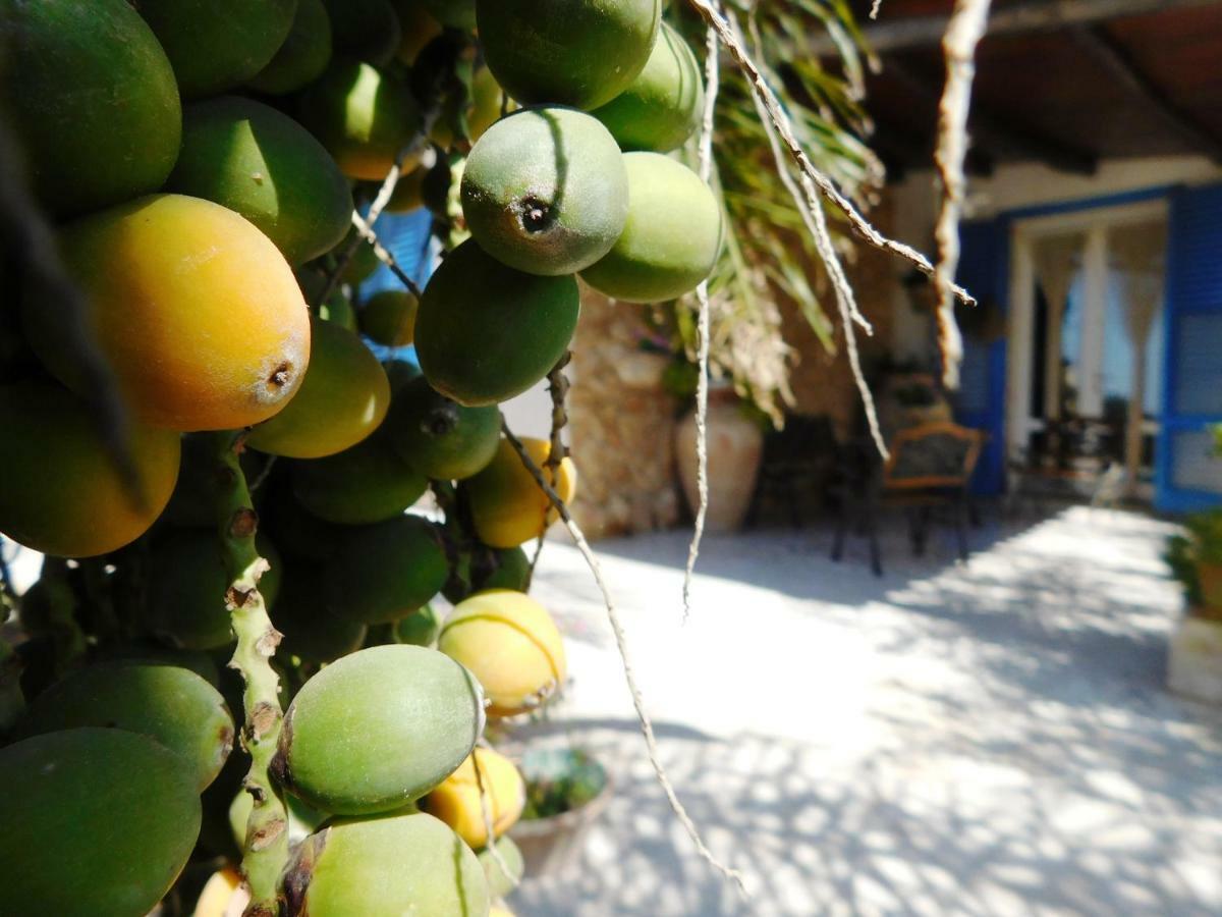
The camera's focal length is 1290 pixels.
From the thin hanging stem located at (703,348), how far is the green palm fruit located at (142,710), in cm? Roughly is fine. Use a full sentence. From the thin hanging stem located at (703,348) to the green palm fruit located at (142,710) it is 15 cm.
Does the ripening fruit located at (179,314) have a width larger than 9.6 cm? no
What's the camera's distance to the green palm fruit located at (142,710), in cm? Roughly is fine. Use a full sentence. The photo places the green palm fruit located at (142,710) at a depth of 29 cm.
